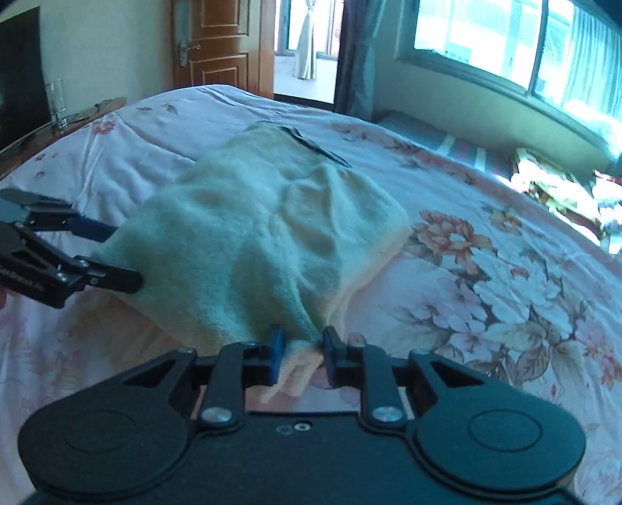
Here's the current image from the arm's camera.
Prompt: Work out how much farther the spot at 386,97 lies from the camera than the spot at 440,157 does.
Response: approx. 1.234 metres

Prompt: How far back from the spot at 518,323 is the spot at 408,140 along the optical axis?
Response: approx. 0.246 metres

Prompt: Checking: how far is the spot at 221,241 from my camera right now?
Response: approx. 0.207 metres

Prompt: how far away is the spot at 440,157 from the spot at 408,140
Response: approx. 0.069 metres

